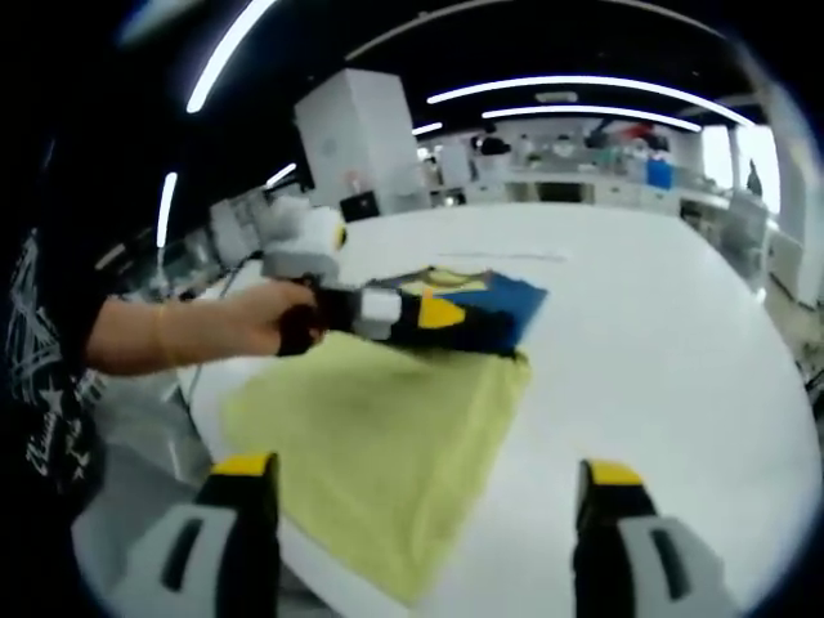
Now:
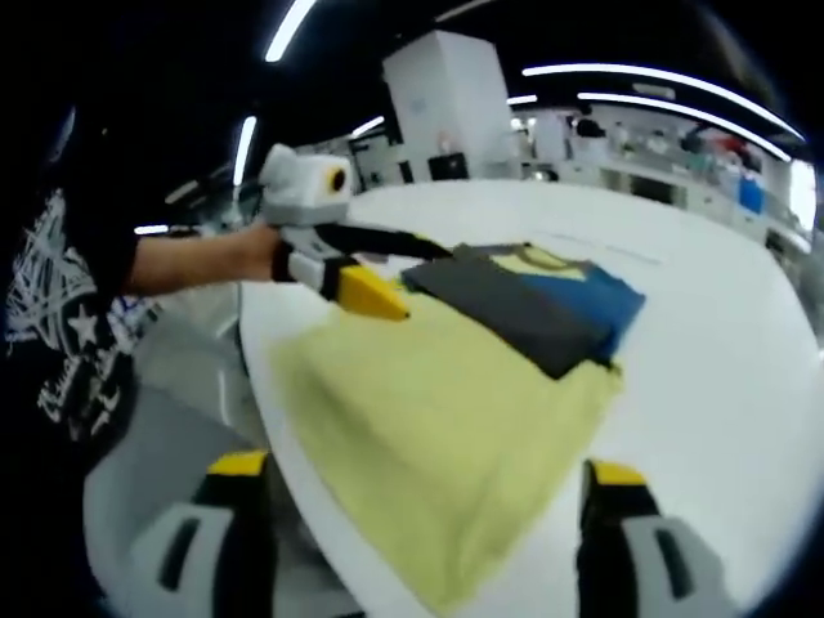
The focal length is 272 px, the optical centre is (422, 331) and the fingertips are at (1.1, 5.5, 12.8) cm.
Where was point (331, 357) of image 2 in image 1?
[271, 400]
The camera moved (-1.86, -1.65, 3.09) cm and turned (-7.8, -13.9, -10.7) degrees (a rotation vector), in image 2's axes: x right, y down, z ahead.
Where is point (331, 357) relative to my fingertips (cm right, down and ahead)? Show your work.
Match in image 1: (271, 400)
Lens distortion: too large to triangulate
Estimated depth ≈ 32.2 cm
Right of the camera ≈ -11.2 cm
Down from the camera ≈ 3.2 cm
From the fingertips = (right, down, depth) − fingertips = (-11.2, 3.2, 32.2) − (1.1, 5.5, 12.8) = (-12.3, -2.3, 19.4) cm
Between the fingers? no
